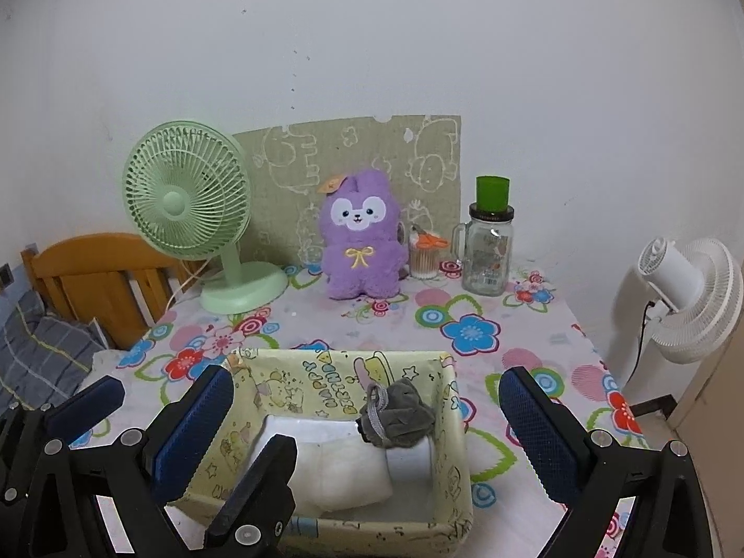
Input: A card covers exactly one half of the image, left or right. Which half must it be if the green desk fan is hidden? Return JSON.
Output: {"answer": "left"}
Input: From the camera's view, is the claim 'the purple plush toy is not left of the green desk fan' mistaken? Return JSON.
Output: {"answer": "no"}
